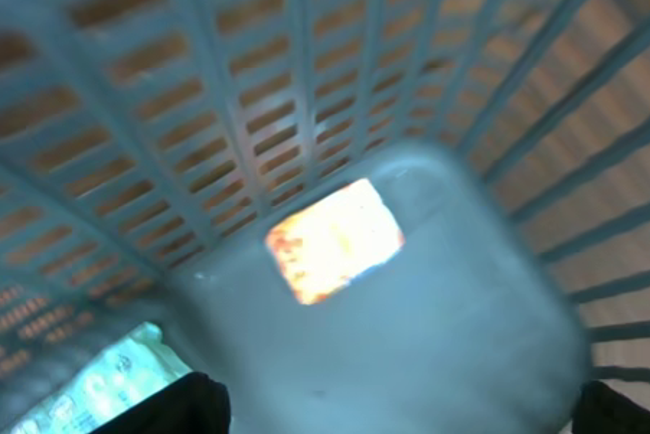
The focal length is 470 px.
[request] Would tapping the teal packet at (64, 400) from the right move it closer to the middle of the image?
1. no 2. yes
[reply] 1.
[request] Does a rightward nudge carry the teal packet at (64, 400) away from the centre or toward the centre of the image?
1. toward the centre 2. away from the centre
[reply] 1.
